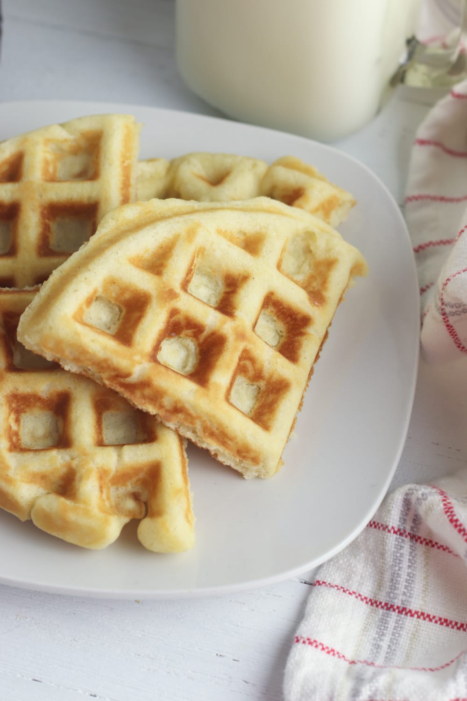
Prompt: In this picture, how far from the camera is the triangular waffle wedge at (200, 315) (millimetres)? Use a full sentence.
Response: From where the picture was taken, the triangular waffle wedge at (200, 315) is about 393 millimetres away.

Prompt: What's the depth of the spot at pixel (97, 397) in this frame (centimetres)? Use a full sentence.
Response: In this image, the depth of the spot at pixel (97, 397) is roughly 39.4 centimetres.

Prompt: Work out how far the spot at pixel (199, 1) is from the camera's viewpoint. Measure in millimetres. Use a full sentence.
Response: In this image, the depth of the spot at pixel (199, 1) is roughly 482 millimetres.

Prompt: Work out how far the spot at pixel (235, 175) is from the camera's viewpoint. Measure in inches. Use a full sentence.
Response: In this image, the depth of the spot at pixel (235, 175) is roughly 17.8 inches.

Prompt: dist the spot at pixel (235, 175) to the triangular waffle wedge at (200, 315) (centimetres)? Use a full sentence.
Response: The actual distance between the spot at pixel (235, 175) and the triangular waffle wedge at (200, 315) is close to 8.1 centimetres.

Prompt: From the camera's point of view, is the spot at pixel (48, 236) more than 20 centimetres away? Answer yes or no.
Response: yes

